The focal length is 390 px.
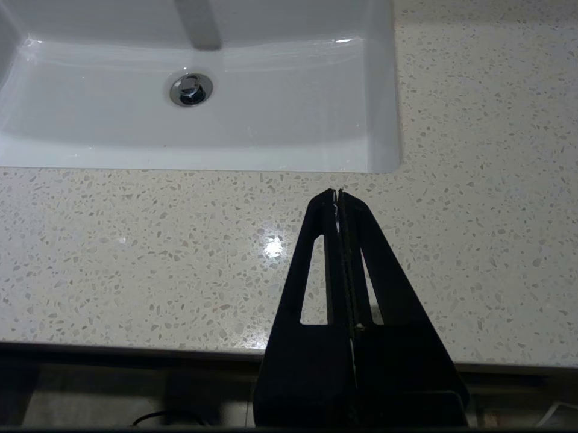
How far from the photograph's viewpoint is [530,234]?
0.704 ft

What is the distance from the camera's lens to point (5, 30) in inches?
19.44

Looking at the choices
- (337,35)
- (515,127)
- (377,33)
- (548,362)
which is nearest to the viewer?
(548,362)

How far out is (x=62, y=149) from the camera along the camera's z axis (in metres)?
0.461

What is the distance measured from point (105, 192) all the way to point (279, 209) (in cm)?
12.2

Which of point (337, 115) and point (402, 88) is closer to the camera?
point (402, 88)

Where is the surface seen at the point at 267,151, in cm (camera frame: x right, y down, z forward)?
(-2.3, -7.1, 42.7)

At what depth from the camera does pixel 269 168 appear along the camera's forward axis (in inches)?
16.41

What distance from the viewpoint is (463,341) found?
0.624ft

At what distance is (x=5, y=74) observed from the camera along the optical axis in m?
0.491

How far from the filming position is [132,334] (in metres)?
0.217

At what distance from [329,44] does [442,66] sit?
0.220 m

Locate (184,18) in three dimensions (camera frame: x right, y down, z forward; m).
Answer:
(-0.127, -0.242, 0.480)

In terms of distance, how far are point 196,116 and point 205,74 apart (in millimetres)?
66

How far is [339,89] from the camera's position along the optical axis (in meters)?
0.445

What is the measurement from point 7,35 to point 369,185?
0.515 metres

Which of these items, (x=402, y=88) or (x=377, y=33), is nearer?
(x=402, y=88)
